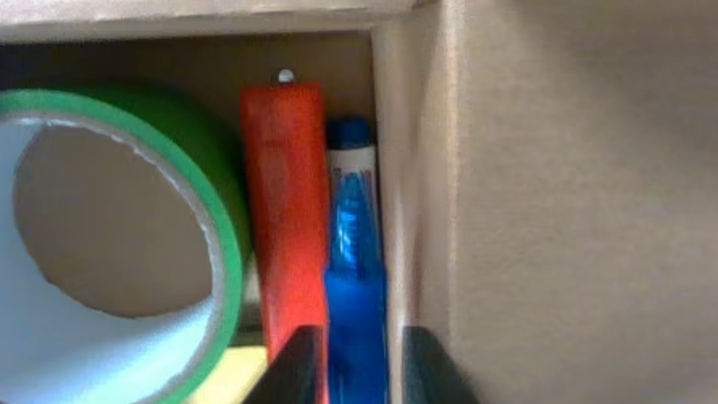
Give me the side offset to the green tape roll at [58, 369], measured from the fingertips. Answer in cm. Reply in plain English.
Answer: The horizontal offset in the image from the tool tip to the green tape roll at [58, 369] is 8.8 centimetres left.
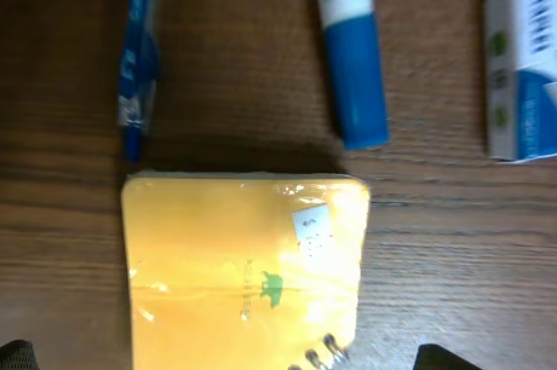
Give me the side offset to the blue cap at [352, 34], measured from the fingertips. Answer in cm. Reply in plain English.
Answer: The horizontal offset in the image from the tool tip to the blue cap at [352, 34] is 3.7 centimetres right.
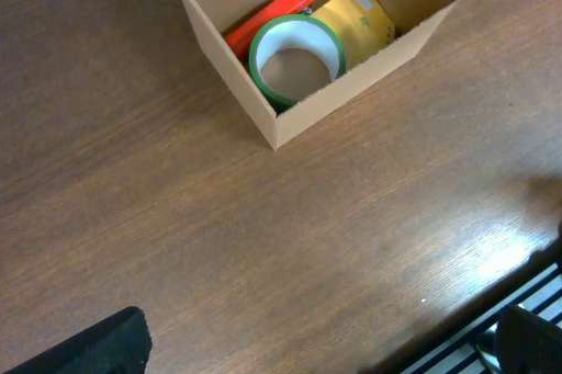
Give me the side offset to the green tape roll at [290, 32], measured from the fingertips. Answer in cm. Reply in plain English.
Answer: The horizontal offset in the image from the tool tip to the green tape roll at [290, 32] is 3.6 centimetres left.
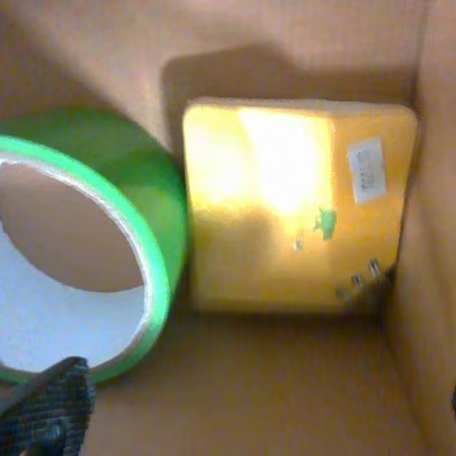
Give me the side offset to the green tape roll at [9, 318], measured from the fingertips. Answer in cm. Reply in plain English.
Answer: The horizontal offset in the image from the tool tip to the green tape roll at [9, 318] is 10.2 centimetres left.
